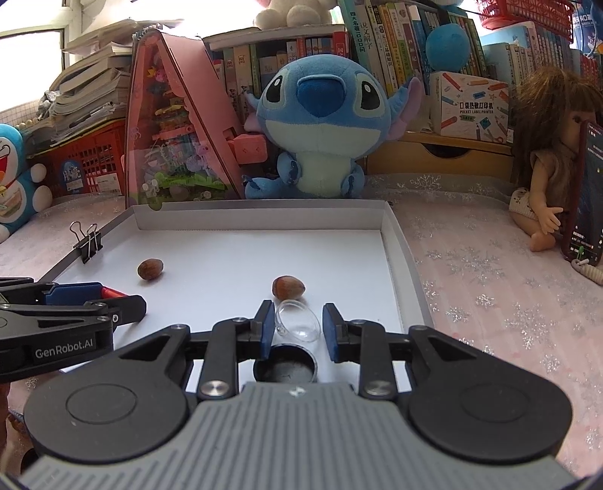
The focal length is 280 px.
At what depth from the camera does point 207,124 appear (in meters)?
0.28

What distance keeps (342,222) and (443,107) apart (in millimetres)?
233

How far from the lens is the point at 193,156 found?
307 millimetres

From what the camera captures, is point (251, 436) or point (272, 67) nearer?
point (251, 436)

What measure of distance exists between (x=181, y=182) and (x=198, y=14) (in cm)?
41.9

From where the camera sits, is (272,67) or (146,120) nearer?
(146,120)

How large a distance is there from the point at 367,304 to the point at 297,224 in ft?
0.40

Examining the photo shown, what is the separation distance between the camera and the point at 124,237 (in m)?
0.29

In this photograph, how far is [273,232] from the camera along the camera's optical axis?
283 millimetres

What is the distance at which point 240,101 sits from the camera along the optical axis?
0.36 metres

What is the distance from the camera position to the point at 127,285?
215 millimetres

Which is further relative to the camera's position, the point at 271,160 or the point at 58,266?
the point at 271,160

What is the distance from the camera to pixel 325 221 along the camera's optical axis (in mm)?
279

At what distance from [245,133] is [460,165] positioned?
11.99 inches

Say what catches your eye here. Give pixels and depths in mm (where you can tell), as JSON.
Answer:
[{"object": "black round cup", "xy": [285, 365], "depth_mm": 141}, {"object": "clear dome-shaped lid", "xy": [299, 320]}]

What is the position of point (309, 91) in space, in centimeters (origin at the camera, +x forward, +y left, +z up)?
(24.0, -1.0, 14.1)

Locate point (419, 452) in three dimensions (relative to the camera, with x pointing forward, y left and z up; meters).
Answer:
(0.036, -0.021, -0.038)

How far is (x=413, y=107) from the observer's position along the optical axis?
0.31m
